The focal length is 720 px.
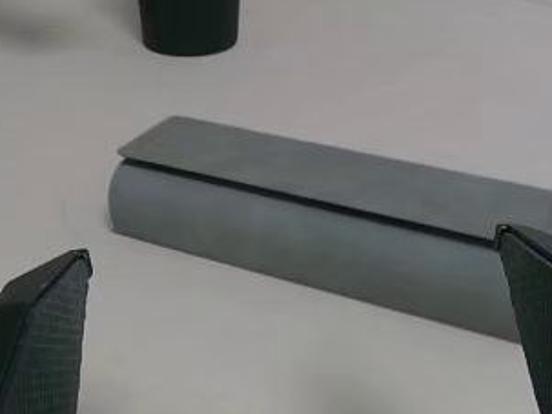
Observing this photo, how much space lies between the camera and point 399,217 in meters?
0.219

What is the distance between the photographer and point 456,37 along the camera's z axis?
47.7 centimetres

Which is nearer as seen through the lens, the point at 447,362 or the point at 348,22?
the point at 447,362

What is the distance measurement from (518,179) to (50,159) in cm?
20.5

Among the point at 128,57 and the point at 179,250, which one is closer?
the point at 179,250

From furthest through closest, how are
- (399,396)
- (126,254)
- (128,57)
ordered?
(128,57) > (126,254) > (399,396)

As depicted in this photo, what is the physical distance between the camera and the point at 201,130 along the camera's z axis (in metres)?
0.274

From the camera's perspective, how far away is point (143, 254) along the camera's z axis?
9.97 inches

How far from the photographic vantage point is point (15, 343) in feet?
0.306

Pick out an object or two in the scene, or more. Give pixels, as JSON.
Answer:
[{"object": "grey glasses case", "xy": [341, 217]}]

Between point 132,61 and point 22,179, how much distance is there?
0.147 m

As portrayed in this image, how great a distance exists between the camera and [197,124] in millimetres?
279

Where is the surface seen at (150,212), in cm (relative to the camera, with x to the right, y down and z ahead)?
(-4.4, 0.2, 24.9)

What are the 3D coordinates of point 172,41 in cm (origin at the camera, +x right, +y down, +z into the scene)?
(-6.1, -9.8, 42.1)

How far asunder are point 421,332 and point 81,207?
137mm

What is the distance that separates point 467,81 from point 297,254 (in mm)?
223

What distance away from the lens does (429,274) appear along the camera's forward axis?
0.717ft

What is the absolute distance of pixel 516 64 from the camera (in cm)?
44.1
